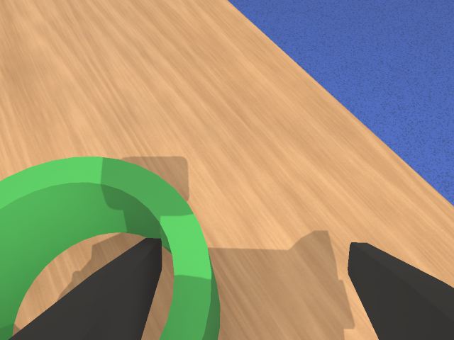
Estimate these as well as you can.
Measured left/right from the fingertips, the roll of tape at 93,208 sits 6.7 centimetres left.
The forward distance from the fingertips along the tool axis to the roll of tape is 1.4 centimetres.
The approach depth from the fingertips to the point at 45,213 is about 0.7 centimetres.
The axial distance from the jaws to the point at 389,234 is 2.9 centimetres.
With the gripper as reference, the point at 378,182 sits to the right.
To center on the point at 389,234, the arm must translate right.
